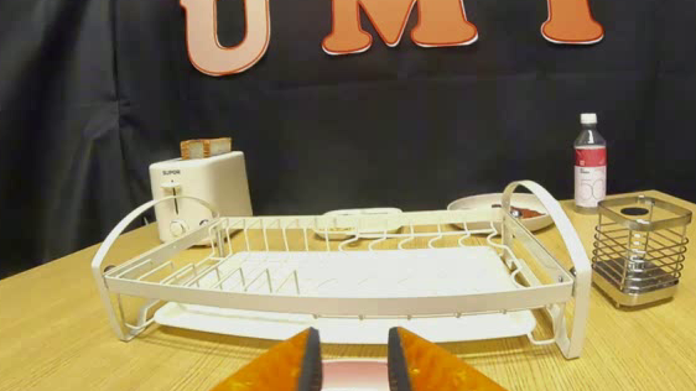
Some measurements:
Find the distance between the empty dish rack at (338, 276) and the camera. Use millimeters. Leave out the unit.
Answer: 465
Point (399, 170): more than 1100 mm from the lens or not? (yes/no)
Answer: No.
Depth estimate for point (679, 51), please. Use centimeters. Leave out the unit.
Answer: 65.2
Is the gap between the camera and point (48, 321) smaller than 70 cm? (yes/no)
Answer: Yes.
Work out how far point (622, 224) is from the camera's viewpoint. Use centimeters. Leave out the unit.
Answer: 30.0
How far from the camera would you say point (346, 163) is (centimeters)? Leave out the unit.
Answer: 91.0
